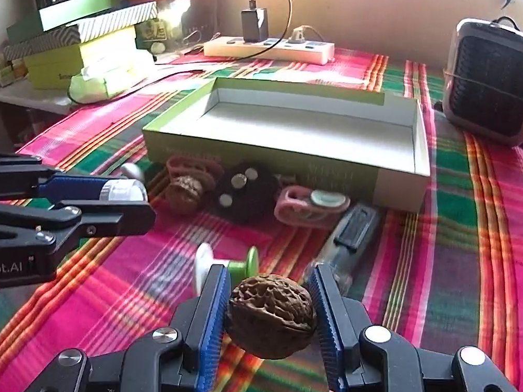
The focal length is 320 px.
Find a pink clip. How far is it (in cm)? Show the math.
Location: (296, 207)
Opposite edges: (307, 227), (315, 190)
Span in pixels = √((315 − 307)² + (227 − 190)²) = 38 px
Actual span ≈ 2.6 cm
Distance from the camera = focal length × actual span / span in pixels = 320 × 2.6 / 38 = 21.9 cm
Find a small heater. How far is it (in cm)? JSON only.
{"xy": [496, 70], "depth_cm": 25.6}
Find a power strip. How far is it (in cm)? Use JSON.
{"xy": [230, 47], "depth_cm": 57.0}
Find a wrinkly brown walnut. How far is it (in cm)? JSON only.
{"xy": [270, 315], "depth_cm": 9.6}
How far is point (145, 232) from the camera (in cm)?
16.0
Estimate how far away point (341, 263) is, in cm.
16.7
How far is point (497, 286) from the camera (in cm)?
16.2
